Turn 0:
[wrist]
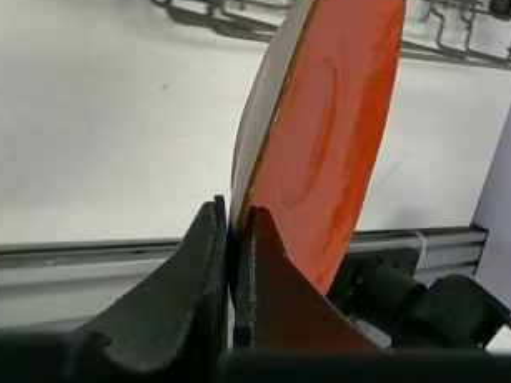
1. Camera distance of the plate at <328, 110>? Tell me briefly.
Around 184 mm.
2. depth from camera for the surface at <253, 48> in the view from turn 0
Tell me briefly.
It's 474 mm away.
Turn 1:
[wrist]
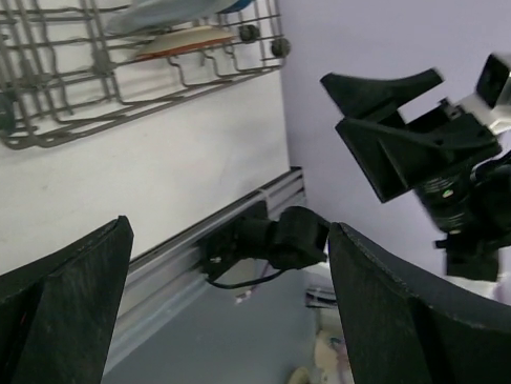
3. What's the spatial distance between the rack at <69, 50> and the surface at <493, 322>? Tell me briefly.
Straight line: 427 mm.
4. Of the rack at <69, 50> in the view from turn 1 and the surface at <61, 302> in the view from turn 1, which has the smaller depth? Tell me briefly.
I'd say the surface at <61, 302> in the view from turn 1.
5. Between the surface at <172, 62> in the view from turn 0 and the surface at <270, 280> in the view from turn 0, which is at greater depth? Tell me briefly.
My answer is the surface at <172, 62> in the view from turn 0.
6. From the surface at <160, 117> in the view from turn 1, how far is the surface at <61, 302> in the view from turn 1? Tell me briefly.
I'd say 442 mm.
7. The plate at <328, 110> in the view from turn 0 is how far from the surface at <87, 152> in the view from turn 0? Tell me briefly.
Roughly 258 mm in a straight line.
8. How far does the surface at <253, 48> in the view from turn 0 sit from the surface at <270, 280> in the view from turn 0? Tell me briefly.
The distance is about 393 mm.
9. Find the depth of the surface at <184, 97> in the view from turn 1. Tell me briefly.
543 mm.
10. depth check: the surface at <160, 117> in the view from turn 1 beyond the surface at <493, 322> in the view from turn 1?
yes
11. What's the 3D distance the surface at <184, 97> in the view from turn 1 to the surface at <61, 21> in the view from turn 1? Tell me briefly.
About 188 mm, straight-line.
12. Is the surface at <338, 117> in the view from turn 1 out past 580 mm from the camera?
yes
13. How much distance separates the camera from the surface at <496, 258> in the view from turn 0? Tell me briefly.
Roughly 891 mm.
